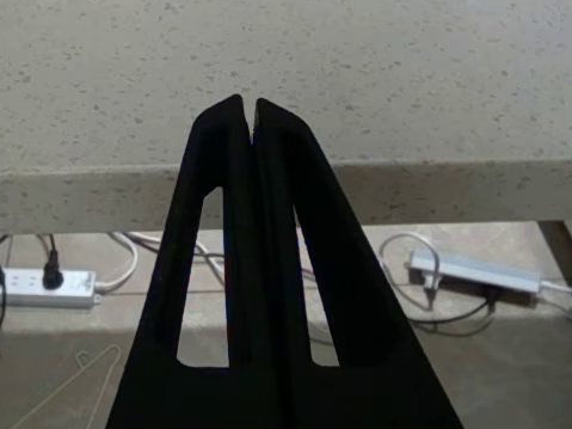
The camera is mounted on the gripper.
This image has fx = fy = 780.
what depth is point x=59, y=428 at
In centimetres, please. 114.5 cm
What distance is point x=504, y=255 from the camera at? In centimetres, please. 144.6 cm
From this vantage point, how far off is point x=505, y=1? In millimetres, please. 446 mm
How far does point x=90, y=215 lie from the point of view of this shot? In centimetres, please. 33.6 cm
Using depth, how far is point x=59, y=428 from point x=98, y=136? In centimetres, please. 91.8 cm
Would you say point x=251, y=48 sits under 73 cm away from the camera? yes
